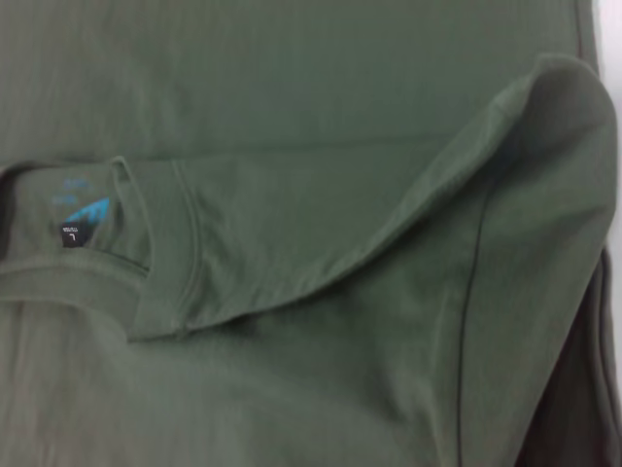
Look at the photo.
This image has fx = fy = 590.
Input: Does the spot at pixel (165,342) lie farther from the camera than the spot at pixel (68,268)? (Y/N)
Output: N
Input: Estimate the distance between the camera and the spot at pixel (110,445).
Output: 27.5 centimetres
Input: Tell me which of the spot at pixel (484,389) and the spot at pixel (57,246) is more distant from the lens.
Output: The spot at pixel (57,246)
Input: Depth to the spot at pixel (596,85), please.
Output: 21.2 centimetres
